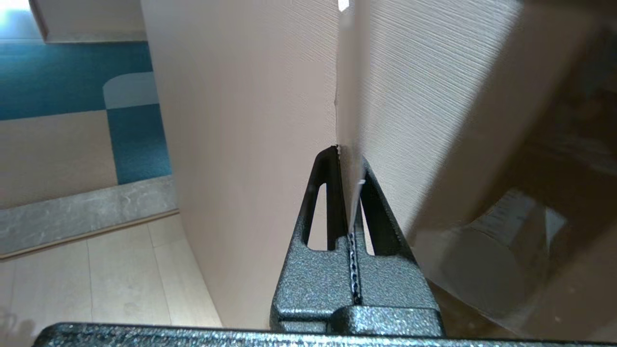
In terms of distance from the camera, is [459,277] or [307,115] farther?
[307,115]

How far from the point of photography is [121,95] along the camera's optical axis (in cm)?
192.7

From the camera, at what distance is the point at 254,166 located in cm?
35.7

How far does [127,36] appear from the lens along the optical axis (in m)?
2.72

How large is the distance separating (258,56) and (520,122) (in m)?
0.23

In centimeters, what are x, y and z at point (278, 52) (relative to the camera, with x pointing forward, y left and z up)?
(24.4, 2.4, 9.6)

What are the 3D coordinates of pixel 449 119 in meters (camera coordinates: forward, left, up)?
(0.132, -0.060, 0.024)

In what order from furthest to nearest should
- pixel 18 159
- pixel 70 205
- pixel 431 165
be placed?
pixel 18 159 > pixel 70 205 > pixel 431 165

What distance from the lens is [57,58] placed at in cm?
222.8

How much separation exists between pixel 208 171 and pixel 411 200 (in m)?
0.48

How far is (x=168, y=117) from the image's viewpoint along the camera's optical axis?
83.5 cm

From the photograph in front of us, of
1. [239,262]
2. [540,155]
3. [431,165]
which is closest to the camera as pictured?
[540,155]

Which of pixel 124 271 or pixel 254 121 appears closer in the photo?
pixel 254 121

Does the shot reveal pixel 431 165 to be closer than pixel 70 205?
Yes

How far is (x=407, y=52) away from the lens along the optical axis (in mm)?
143

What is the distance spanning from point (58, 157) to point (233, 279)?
4.297 feet

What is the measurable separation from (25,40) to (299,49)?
10.246 ft

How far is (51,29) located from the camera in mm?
2402

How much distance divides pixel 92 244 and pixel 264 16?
119.0 centimetres

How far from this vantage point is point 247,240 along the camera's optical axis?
18.28 inches

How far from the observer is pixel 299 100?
236 millimetres

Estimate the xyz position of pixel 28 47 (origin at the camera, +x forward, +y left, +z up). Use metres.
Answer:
(2.318, 2.091, 0.944)

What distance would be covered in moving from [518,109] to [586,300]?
61 millimetres
